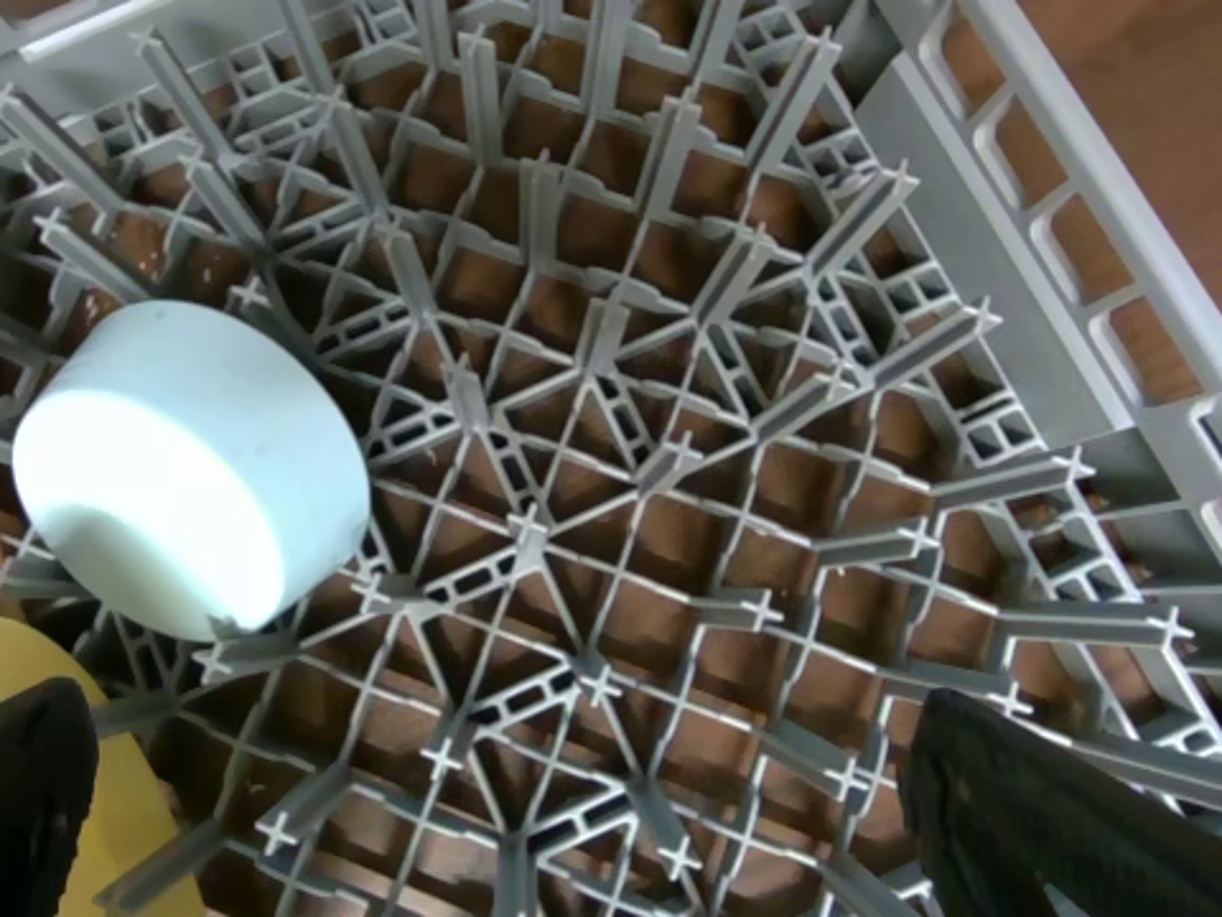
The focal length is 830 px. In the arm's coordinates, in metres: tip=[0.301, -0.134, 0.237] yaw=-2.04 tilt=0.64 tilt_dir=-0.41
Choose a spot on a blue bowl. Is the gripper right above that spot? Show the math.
Blue bowl: at (197, 485)
Spot straight below the gripper: (520, 668)
Gap right in the image: about -0.093 m
Gap up in the image: about 0.055 m
Image right, in the arm's axes = (cos(yaw), sin(yaw)) = (cos(-2.04), sin(-2.04)) = (-0.452, -0.892)
Image up, in the arm's axes = (-sin(yaw), cos(yaw)) = (0.892, -0.452)
Move = gap right * image right + gap up * image up = -0.093 * (-0.452, -0.892) + 0.055 * (0.892, -0.452) = (0.091, 0.058) m
New position = tip + move = (0.301, -0.134) + (0.091, 0.058) = (0.392, -0.076) m
Distance to move = sqrt(0.091^2 + 0.058^2) = 0.108 m
Lined up (within 0.02 m)? 0.108 >= 0.02, so no
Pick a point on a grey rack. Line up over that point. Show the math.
Grey rack: at (703, 383)
Spot straight below the gripper: (520, 668)
Gap right in the image: about 0.075 m
Gap up in the image: about 0.115 m
Image right, in the arm's axes = (cos(yaw), sin(yaw)) = (cos(-2.04), sin(-2.04)) = (-0.452, -0.892)
Image up, in the arm's axes = (-sin(yaw), cos(yaw)) = (0.892, -0.452)
Move = gap right * image right + gap up * image up = 0.075 * (-0.452, -0.892) + 0.115 * (0.892, -0.452) = (0.069, -0.119) m
New position = tip + move = (0.301, -0.134) + (0.069, -0.119) = (0.370, -0.253) m
Distance to move = sqrt(0.069^2 + (-0.119)^2) = 0.138 m
Lined up before moving (within 0.02 m)? 0.138 >= 0.02, so no
